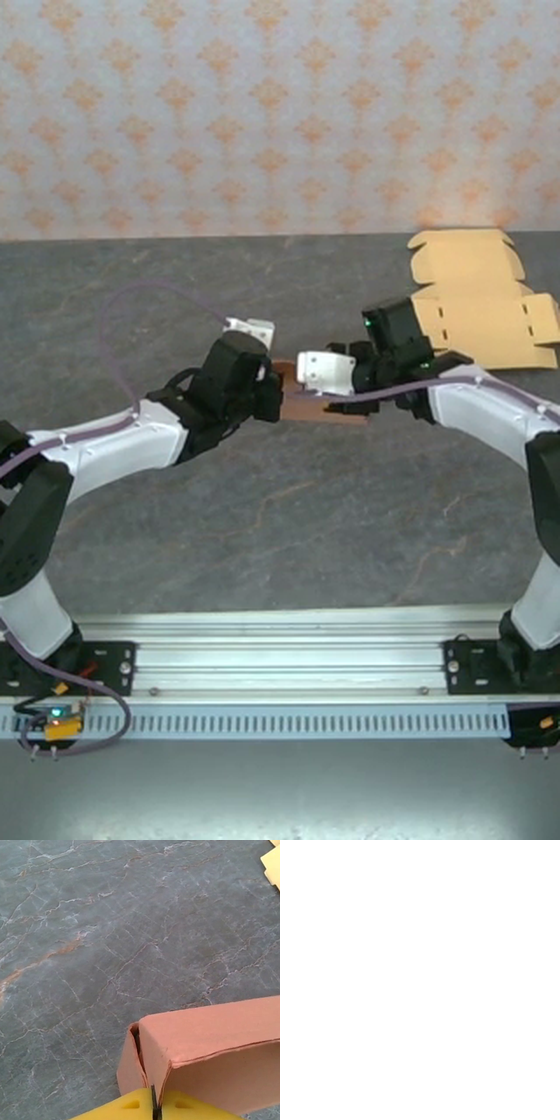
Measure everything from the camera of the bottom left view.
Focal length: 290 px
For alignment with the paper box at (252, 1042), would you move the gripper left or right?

Right

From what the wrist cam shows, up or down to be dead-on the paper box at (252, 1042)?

Up

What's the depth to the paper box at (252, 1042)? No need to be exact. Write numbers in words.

Nine centimetres

